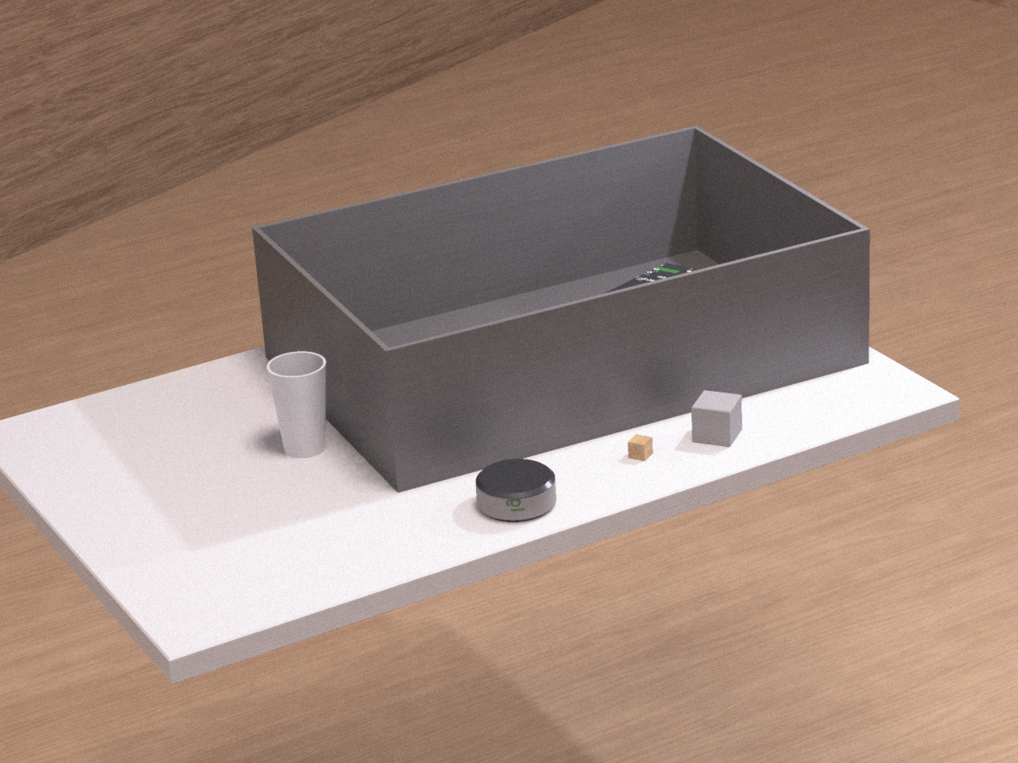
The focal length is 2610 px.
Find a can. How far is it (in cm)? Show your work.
Location: (516, 490)
Endpoints: (476, 492), (555, 488)
Size in pixels = sqrt((555 - 476)^2 + (492 - 488)^2) = 79 px
True size ≈ 8.4 cm
Depth = focal length * true size / size in pixels = 2610 * 8.4 / 79 = 277.5 cm
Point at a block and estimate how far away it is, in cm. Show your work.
Location: (717, 418)
Endpoints: (713, 444), (720, 392)
Size in pixels = sqrt((720 - 713)^2 + (444 - 392)^2) = 52 px
True size ≈ 5.8 cm
Depth = focal length * true size / size in pixels = 2610 * 5.8 / 52 = 291.1 cm
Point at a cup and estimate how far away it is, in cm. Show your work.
Location: (299, 401)
Endpoints: (296, 352), (296, 457)
Size in pixels = 457 - 352 = 105 px
True size ≈ 11.7 cm
Depth = focal length * true size / size in pixels = 2610 * 11.7 / 105 = 290.8 cm
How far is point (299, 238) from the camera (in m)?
3.102
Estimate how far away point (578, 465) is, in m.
2.856
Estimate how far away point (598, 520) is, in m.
2.752
